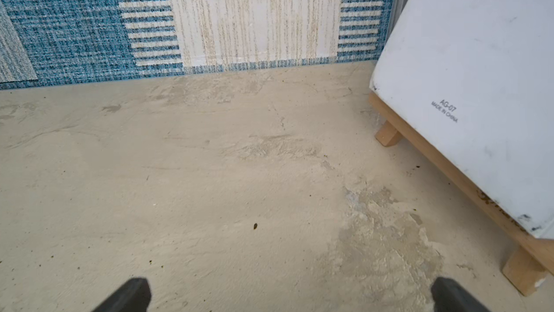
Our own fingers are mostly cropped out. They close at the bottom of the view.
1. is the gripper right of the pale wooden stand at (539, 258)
no
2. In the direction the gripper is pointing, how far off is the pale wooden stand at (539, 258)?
approximately 6.4 cm
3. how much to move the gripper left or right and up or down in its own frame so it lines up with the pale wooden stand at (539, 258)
right by 14.8 cm / down by 5.6 cm
